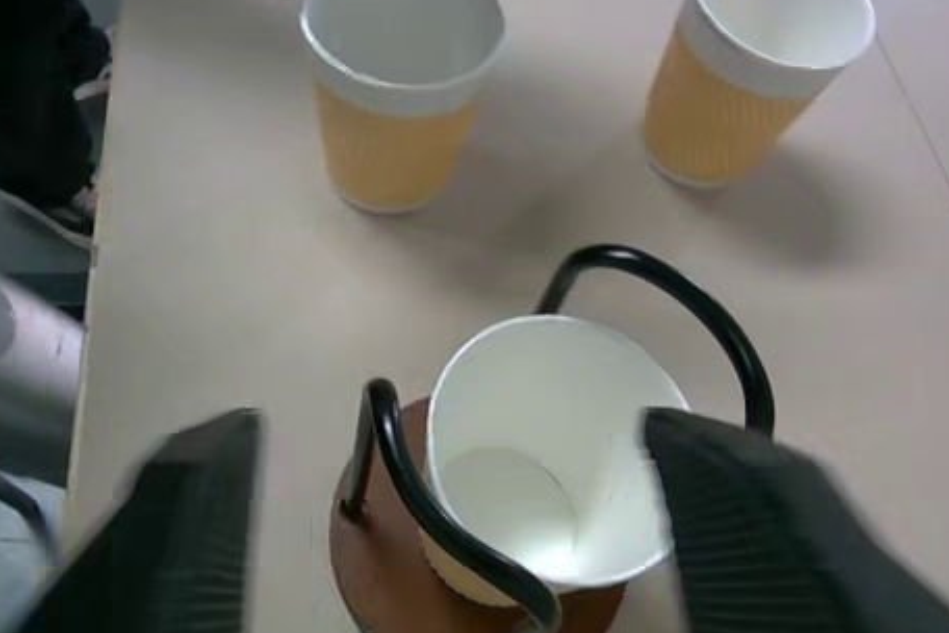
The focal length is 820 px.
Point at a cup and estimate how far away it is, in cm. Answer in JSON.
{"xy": [775, 19], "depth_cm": 34.0}
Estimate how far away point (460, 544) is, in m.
0.177
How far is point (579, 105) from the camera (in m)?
0.390
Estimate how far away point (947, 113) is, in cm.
40.5
